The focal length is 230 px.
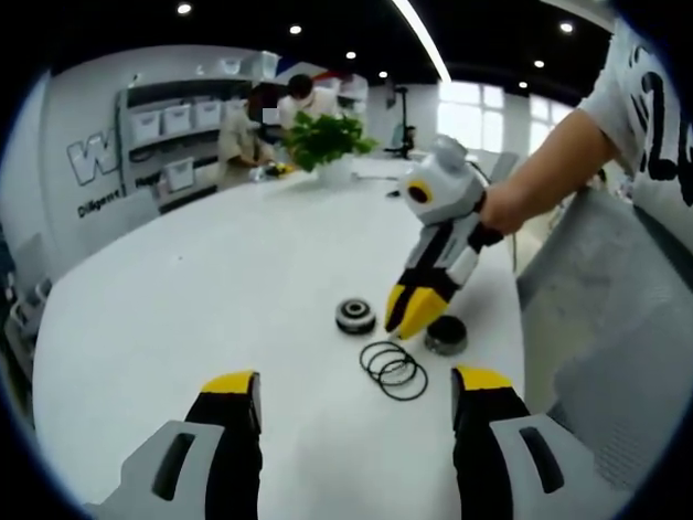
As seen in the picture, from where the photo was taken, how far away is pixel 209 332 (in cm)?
23.3

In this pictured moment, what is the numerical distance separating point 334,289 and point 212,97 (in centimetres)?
280.9

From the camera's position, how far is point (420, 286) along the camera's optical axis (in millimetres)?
224

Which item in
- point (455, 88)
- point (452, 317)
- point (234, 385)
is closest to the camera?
point (234, 385)

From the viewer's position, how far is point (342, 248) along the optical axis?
401 mm

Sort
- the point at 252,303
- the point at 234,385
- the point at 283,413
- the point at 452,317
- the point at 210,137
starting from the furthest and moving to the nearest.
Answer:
1. the point at 210,137
2. the point at 252,303
3. the point at 452,317
4. the point at 283,413
5. the point at 234,385

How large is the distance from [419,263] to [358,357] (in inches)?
4.49

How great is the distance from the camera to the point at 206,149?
2.101 metres

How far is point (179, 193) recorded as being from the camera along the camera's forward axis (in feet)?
5.603

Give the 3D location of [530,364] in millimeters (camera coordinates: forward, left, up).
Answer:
(197, -220, -125)

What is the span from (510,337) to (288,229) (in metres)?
0.450

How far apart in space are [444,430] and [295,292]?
0.236 m

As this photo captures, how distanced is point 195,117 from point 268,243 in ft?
6.732

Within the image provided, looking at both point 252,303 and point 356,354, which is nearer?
point 356,354

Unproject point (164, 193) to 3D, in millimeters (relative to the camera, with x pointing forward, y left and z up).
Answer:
(1621, 1670, 615)

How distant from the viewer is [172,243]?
486 mm

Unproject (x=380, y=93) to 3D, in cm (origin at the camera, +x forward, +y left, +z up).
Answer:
(383.0, -65.0, 335.8)

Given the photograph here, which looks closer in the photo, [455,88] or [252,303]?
[252,303]

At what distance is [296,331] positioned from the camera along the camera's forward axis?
0.238 m

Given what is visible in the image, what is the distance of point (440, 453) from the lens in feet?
0.383

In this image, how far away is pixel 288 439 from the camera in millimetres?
135

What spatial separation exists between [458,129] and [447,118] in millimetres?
302

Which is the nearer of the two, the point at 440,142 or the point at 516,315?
the point at 440,142
